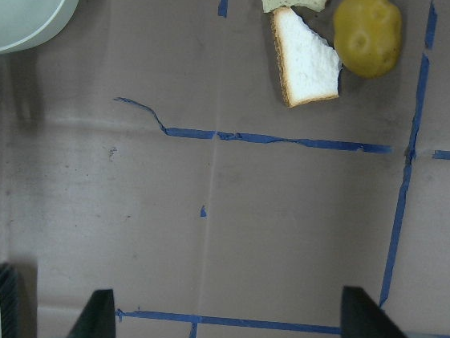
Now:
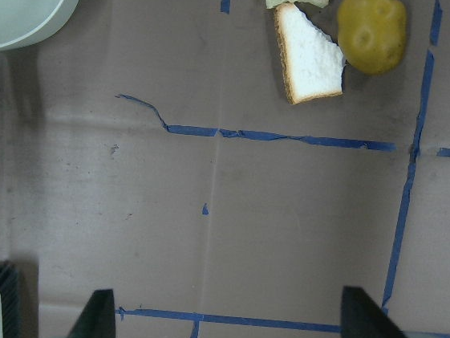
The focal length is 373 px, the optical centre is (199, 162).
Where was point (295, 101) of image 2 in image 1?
[292, 104]
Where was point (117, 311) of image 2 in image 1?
[116, 313]
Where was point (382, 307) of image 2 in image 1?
[379, 307]
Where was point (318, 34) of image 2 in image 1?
[315, 37]
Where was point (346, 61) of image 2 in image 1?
[342, 64]
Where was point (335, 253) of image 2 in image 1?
[332, 254]
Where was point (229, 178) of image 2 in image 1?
[226, 180]
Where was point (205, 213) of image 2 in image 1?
[203, 215]
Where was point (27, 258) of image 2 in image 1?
[26, 260]
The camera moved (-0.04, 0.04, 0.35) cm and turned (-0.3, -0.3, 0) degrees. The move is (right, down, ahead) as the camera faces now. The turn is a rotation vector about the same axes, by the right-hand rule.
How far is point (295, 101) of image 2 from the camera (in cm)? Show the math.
Match in image 1: (292, 104)
Lens distortion: small
Corrected for the turn = (292, 104) rotated by (0.3, 0.3, 0) degrees = (294, 102)
Shift in x = 294 − 295 = -1 px, too small to triangulate
Estimated depth ≈ 41.8 cm
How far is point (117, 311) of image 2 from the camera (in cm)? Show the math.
Match in image 1: (116, 313)
Lens distortion: small
Corrected for the turn = (116, 313) rotated by (0.3, 0.3, 0) degrees = (118, 311)
Shift in x = 118 − 117 = 1 px, too small to triangulate
Estimated depth ≈ 48.3 cm
